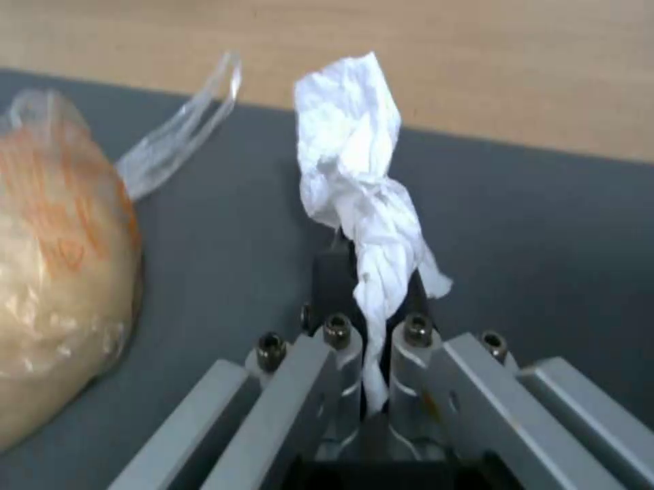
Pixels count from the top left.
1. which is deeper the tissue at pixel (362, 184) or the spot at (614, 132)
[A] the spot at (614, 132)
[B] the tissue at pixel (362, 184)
[A] the spot at (614, 132)
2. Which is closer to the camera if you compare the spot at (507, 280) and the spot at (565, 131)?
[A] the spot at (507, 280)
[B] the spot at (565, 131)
[A] the spot at (507, 280)
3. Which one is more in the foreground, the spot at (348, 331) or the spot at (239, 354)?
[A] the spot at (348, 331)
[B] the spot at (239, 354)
[A] the spot at (348, 331)
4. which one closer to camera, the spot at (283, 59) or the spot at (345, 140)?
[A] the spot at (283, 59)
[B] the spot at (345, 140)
[B] the spot at (345, 140)
